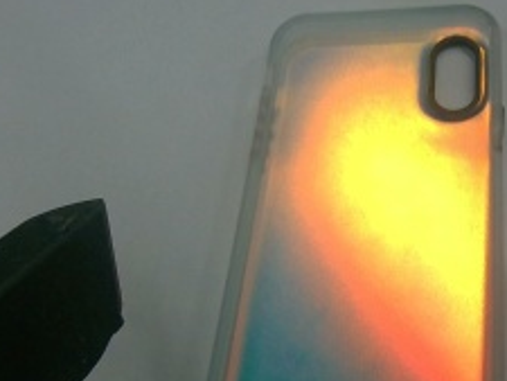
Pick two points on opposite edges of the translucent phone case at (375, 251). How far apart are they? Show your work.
Real size ≈ 7.8 cm
Edge pixels: (233, 251), (501, 251)
Size in the image = 501 − 233 = 268 px
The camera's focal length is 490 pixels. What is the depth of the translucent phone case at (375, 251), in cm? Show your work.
Distance = focal length × real size ÷ size in the image = 490 × 7.8 ÷ 268 = 14.3 cm
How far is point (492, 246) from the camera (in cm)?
13.6
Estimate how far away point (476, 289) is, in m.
0.132
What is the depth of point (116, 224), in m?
0.160
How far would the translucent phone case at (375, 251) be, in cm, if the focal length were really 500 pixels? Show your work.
Distance = focal length × real size ÷ size in the image = 500 × 7.8 ÷ 268 = 14.6 cm
